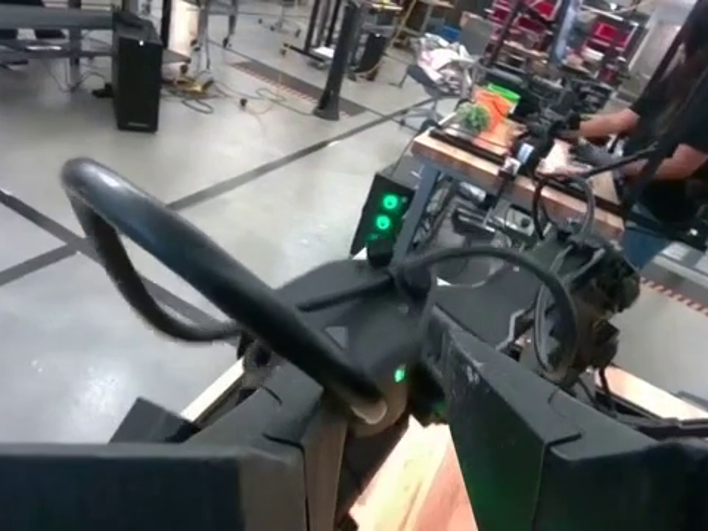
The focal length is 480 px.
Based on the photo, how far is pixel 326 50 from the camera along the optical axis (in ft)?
19.651

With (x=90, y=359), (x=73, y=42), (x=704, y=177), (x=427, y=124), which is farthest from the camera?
(x=73, y=42)

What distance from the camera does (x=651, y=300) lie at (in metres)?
3.157

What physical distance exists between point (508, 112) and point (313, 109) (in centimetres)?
281.5

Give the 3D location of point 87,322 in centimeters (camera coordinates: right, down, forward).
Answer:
(-98.6, 21.1, 176.3)

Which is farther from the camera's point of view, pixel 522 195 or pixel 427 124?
pixel 427 124

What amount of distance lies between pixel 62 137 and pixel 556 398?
3.400 metres

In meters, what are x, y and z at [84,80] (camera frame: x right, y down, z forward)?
(-2.044, -1.406, 3.621)

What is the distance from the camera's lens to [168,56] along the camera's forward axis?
4238mm

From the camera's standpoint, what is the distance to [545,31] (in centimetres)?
301.4

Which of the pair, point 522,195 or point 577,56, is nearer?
point 522,195

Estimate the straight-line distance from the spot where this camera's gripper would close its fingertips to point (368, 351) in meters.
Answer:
0.079

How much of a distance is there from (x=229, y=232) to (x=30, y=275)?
923 millimetres

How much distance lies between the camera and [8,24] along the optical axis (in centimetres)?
279.7

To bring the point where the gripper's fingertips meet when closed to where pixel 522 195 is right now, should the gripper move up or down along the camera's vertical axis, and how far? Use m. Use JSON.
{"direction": "up", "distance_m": 0.263}

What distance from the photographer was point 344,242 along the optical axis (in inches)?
108.64

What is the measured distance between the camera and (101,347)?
5.547 ft

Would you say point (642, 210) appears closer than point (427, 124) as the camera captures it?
Yes

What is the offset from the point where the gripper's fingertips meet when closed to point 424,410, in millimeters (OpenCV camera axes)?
(28, 61, 156)

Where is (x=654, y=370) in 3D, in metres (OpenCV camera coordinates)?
(1.594, 0.560, 2.497)

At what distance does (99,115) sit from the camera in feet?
10.629

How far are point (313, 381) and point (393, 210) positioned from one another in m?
2.325

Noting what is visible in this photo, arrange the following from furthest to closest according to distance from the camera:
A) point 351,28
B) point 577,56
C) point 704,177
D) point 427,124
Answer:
point 351,28 > point 577,56 > point 427,124 > point 704,177

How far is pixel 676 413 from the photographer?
2.546 feet

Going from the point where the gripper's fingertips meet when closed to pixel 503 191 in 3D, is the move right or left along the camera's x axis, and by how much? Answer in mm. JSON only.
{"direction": "right", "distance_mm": 516}

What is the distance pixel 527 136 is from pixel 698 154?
1.659 ft

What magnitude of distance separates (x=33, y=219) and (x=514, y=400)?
2583mm
